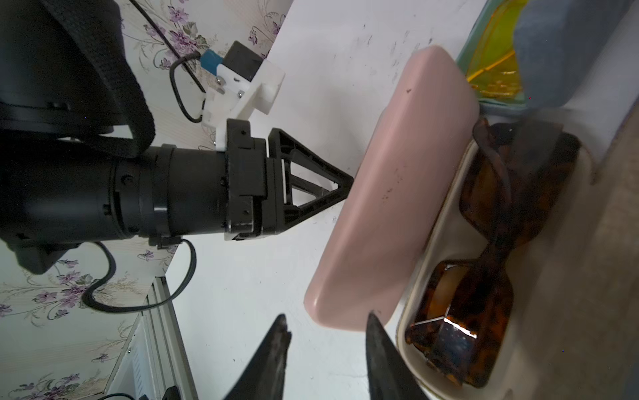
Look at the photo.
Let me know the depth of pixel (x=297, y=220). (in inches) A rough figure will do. Around 6 inches.
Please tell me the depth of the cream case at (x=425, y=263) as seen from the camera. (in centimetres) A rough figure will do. Somewhere near 16 centimetres.
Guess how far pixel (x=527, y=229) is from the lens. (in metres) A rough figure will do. Approximately 0.13 metres.
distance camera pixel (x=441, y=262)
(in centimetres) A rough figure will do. Roughly 15 centimetres.
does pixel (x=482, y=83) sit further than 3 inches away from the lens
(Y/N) Y
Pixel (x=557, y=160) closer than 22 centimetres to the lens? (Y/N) Y
